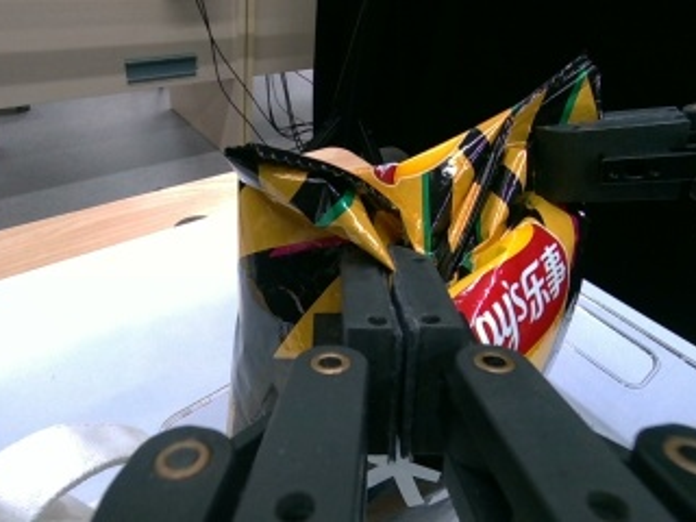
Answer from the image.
Which is further off, the surface at (346, 386) or the surface at (138, 81)?
[1] the surface at (346, 386) [2] the surface at (138, 81)
[2] the surface at (138, 81)

What distance is there between the surface at (446, 418) and the surface at (590, 116)?
[1] 12.2 cm [2] 8.7 cm
[1] 12.2 cm

how far away is the surface at (505, 383) from the camera in this shot
[1] 3.6 cm [2] 12.0 cm [3] 6.6 cm
[3] 6.6 cm

Along the viewing direction, how far away is the surface at (642, 181)?
[1] 6.8 cm [2] 30.0 cm [3] 14.3 cm
[3] 14.3 cm

I'm trying to tell which is farther from the camera, the surface at (590, 116) or the surface at (427, 449).
[1] the surface at (590, 116) [2] the surface at (427, 449)
[1] the surface at (590, 116)

